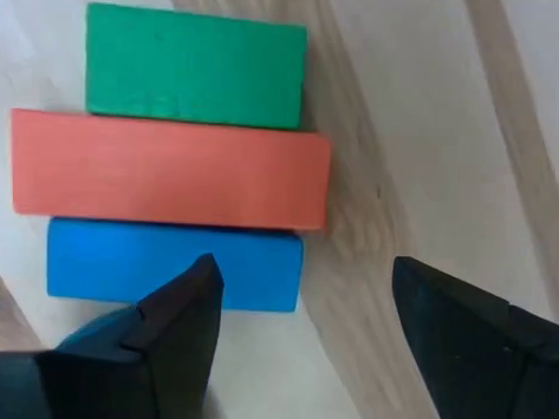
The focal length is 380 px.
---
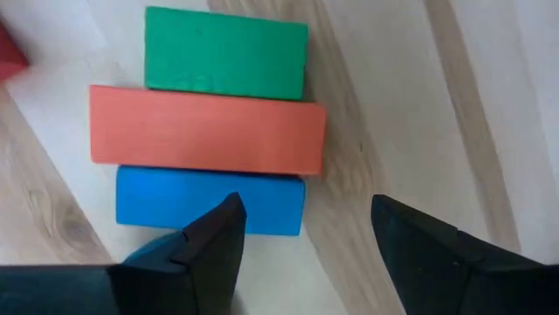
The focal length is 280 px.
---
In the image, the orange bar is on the left.
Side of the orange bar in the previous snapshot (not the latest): left.
